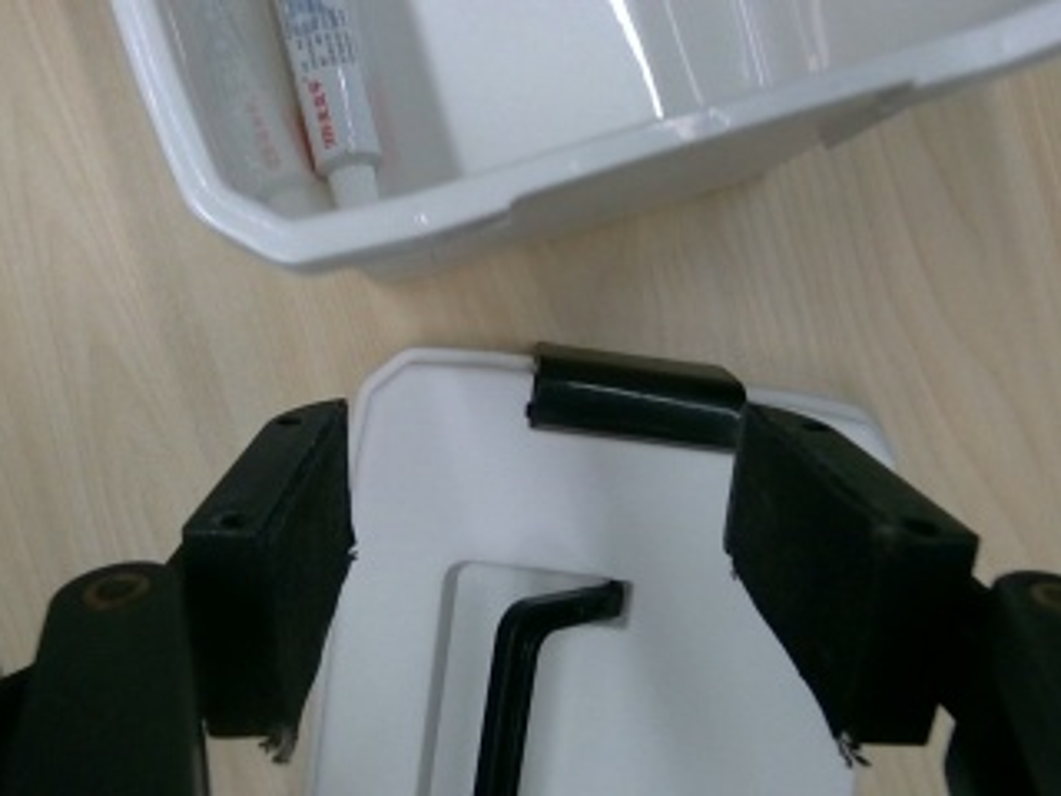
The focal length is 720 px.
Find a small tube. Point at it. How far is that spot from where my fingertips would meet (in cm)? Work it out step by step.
Where the fingertips would meet: at (526, 439), depth: about 11.2 cm
Small tube: at (323, 84), depth: about 22.5 cm
Forward = object depth - fingertip depth = 22.5 - 11.2 = 11.3 cm
Right of the fingertips: about -5.5 cm
Down from the fingertips: about -10.4 cm
Distance = sqrt(forward^2 + right^2 + down^2) = sqrt(11.3^2 + (-5.5)^2 + (-10.4)^2) = 16.3 cm
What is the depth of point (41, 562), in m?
0.252
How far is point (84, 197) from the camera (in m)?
0.246
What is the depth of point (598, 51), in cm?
24.6
